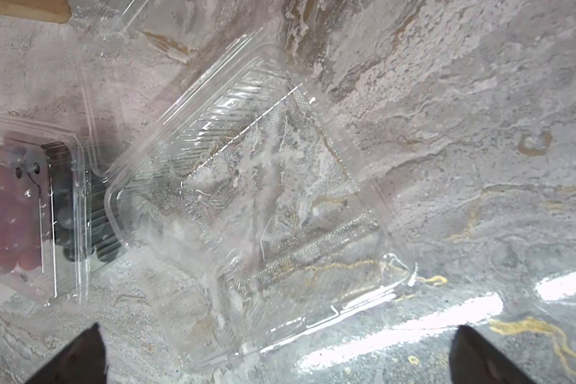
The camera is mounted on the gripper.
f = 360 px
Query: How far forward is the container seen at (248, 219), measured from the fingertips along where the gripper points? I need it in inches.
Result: 5.9 in
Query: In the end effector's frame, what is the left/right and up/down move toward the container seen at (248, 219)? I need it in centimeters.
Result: 1.8 cm left, 7.4 cm down
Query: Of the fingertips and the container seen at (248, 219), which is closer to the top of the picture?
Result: the container seen at (248, 219)
